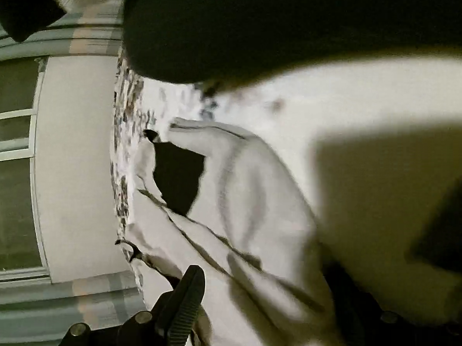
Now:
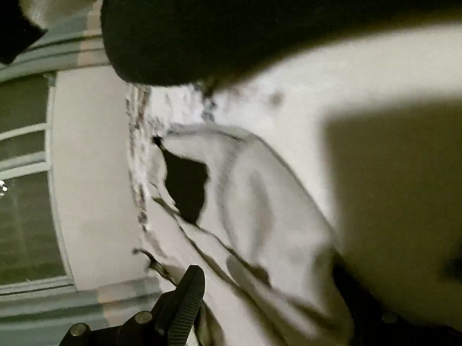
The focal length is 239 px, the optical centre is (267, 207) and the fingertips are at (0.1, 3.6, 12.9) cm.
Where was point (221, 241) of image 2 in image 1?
[213, 231]
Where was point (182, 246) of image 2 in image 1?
[170, 236]
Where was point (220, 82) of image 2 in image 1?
[222, 84]
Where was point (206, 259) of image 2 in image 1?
[197, 249]
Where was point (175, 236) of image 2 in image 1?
[162, 227]
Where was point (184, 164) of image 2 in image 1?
[176, 158]
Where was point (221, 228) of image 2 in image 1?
[215, 218]
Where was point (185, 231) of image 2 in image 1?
[174, 221]
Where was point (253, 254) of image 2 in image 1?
[245, 243]
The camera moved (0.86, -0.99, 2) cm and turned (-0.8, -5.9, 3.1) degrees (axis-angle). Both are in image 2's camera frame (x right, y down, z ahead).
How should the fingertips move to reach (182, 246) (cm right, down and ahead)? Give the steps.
In image 1: (170, 236)
Lens distortion: too large to triangulate
Depth by eye ≈ 25.5 cm
Right of the camera ≈ -9.6 cm
Down from the camera ≈ 4.3 cm
From the fingertips = (right, down, depth) − fingertips = (-9.6, 4.3, 25.5) − (0.1, 3.6, 12.9) = (-9.7, 0.7, 12.6) cm
Would closing now pinch that exact spot? no
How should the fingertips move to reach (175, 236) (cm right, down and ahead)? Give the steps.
In image 1: (162, 227)
Lens distortion: too large to triangulate
Depth by eye ≈ 26.9 cm
Right of the camera ≈ -11.0 cm
Down from the camera ≈ 3.4 cm
From the fingertips = (right, down, depth) − fingertips = (-11.0, 3.4, 26.9) − (0.1, 3.6, 12.9) = (-11.1, -0.2, 14.0) cm
Would closing now pinch that exact spot? no
